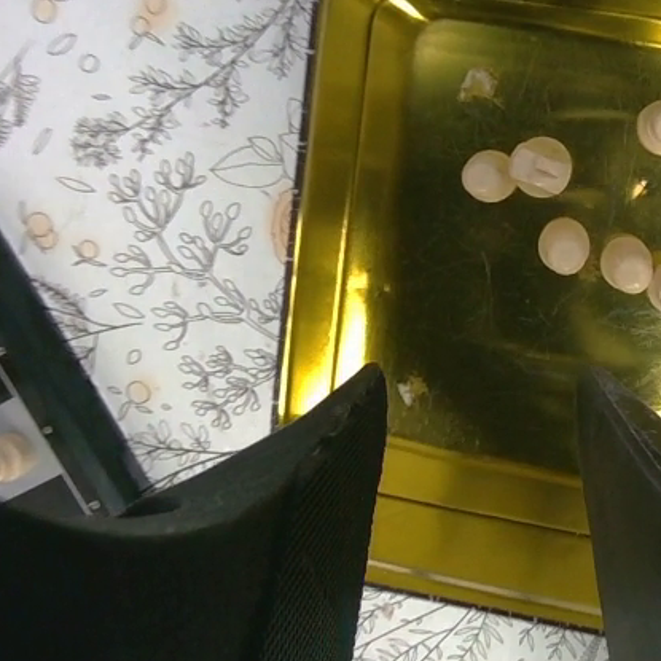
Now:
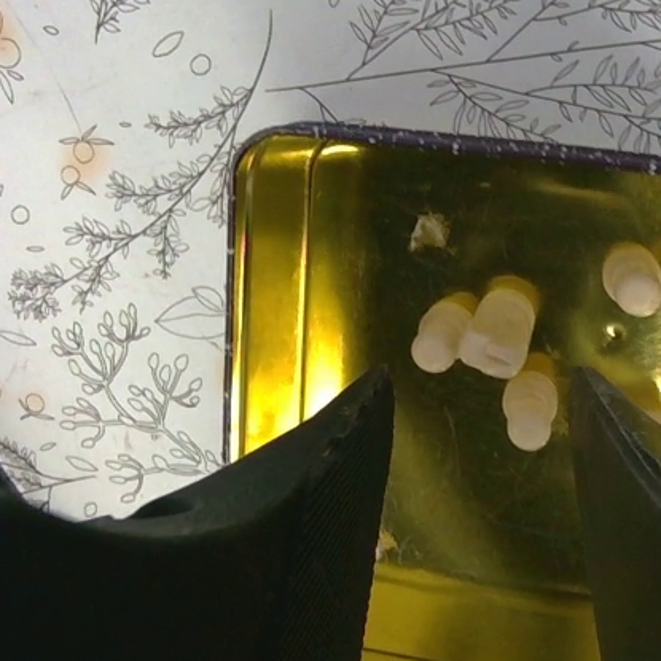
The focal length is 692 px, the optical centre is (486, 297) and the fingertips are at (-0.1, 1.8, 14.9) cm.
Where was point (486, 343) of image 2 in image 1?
[536, 157]
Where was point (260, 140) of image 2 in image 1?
out of view
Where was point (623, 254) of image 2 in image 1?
[657, 106]
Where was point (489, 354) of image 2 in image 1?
[539, 168]
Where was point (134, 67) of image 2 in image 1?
out of view
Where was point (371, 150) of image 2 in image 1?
[429, 4]
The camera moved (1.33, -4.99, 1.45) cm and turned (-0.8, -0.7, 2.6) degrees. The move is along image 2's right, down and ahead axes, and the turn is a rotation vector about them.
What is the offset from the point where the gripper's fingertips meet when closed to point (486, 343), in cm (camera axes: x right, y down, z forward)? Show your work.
In image 1: (536, 157)
Lens distortion: small
With the camera's turn undone = (536, 157) rotated by (0.8, 0.7, -2.6) degrees = (538, 144)
Shift in y = 144 - 343 = -199 px
Pixels from centre = 144 - 297 = -153 px
Depth = (focal length * move down - pixels from centre * move ahead) / shift = (692 * (-4.99) - (-153) * 1.45) / (-199) = (-3453.08 - (-221.85)) / (-199) = -3231.23 / (-199) = 16.2 cm
Right of the camera = (x - centre x) * depth / focal length = (486 - 486) * 16.2 / 692 = 0.0 cm
Down from the camera = (y - centre y) * depth / focal length = (343 - 297) * 16.2 / 692 = 1.1 cm
Offset = (right, down, depth) - fingertips = (0.0, 1.1, 16.2) - (-0.1, 1.8, 14.9) = (0.1, -0.7, 1.3) cm
Would closing now pinch that exact spot? maybe
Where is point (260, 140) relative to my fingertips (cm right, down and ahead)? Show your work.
In image 1: out of view, so can't triangulate
Depth by eye ≈ 14.6 cm
Right of the camera = (x - centre x) * depth / focal length = (260 - 486) * 14.6 / 692 = -4.8 cm
Down from the camera = (y - centre y) * depth / focal length = (140 - 297) * 14.6 / 692 = -3.3 cm
Offset = (right, down, depth) - fingertips = (-4.8, -3.3, 14.6) - (-0.1, 1.8, 14.9) = (-4.7, -5.1, -0.3) cm
Would closing now pinch that exact spot? no
